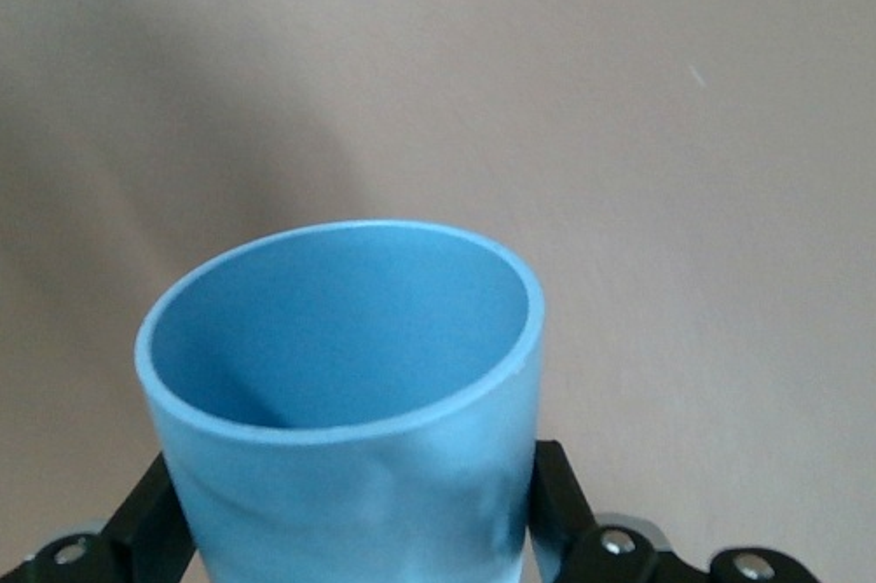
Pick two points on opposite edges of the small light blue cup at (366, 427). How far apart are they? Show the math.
True size ≈ 6.7 cm
Opposite edges: (156, 427), (534, 427)
Size in pixels = 534 - 156 = 378 px
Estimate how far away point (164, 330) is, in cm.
13.3
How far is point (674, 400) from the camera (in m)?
0.328
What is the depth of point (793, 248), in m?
0.322
